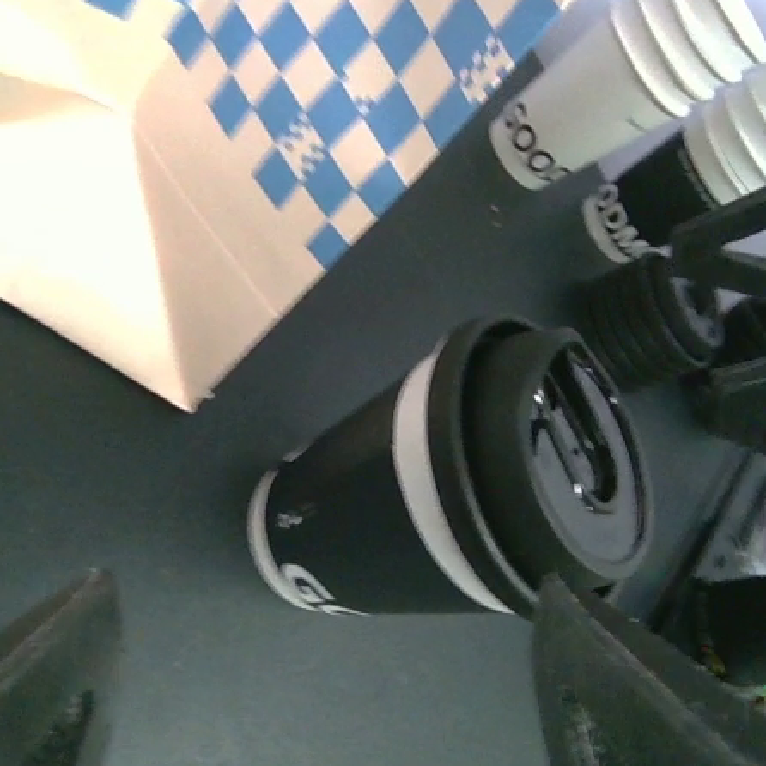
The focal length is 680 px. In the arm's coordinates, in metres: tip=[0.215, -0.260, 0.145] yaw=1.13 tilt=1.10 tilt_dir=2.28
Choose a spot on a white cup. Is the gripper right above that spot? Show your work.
White cup: at (718, 19)
Going straight down, the gripper lands at: (25, 680)
Gap right in the picture ≈ 0.257 m
Gap up in the picture ≈ 0.355 m
Picture right, in the arm's axes = (cos(yaw), sin(yaw)) = (cos(1.13), sin(1.13)) = (0.427, 0.904)
Picture up, in the arm's axes = (-sin(yaw), cos(yaw)) = (-0.904, 0.427)
Move = gap right × picture right + gap up × picture up = 0.257 × (0.427, 0.904) + 0.355 × (-0.904, 0.427) = (-0.211, 0.384) m
Target = tip + move = (0.215, -0.260) + (-0.211, 0.384) = (0.004, 0.124) m
Distance to move = √((-0.211)² + 0.384²) = 0.438 m
Lined up (within 0.02 m)? 0.438 ≥ 0.02, so no
